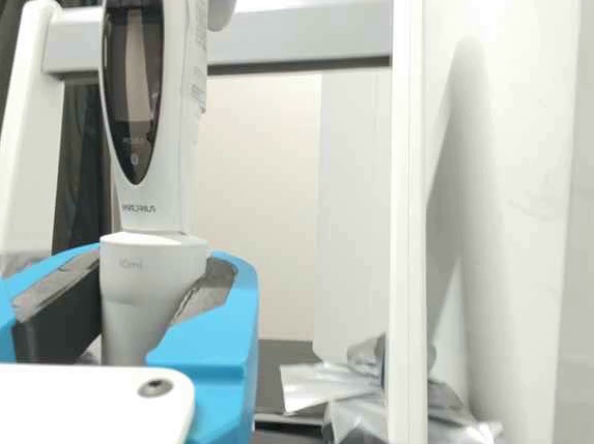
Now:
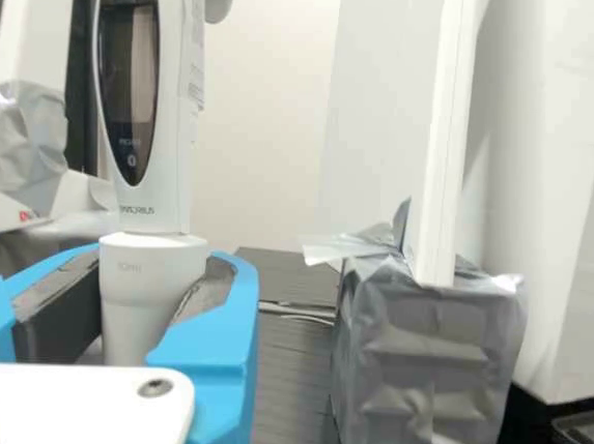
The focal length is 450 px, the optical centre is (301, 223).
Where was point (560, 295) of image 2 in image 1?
[543, 440]
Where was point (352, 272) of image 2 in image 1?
[330, 425]
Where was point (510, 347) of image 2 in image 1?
out of view
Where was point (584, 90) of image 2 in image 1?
[538, 233]
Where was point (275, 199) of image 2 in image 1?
[282, 271]
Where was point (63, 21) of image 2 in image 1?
[46, 183]
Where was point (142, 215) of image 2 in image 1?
moved
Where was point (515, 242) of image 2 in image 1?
[495, 376]
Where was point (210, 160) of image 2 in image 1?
[217, 238]
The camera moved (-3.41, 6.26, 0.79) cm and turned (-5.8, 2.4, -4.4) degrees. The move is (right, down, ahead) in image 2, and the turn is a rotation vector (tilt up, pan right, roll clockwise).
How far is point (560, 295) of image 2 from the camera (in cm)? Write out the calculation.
In image 1: (543, 440)
Lens distortion: small
Without the rotation = (543, 440) rotated by (5.8, -2.4, 4.4) degrees = (495, 398)
Disparity in y = 398 − 295 = 103 px
Pixels from centre = 398 − 223 = 175 px
Depth = (focal length × move down − pixels from centre × move ahead) / disparity = (450 × 6.26 − 175 × 0.79) / 103 = (2817 − 138.25) / 103 = 2678.75 / 103 = 26.0 cm
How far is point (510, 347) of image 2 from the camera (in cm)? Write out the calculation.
In image 1: out of view, so can't triangulate
Depth ≈ 25.6 cm
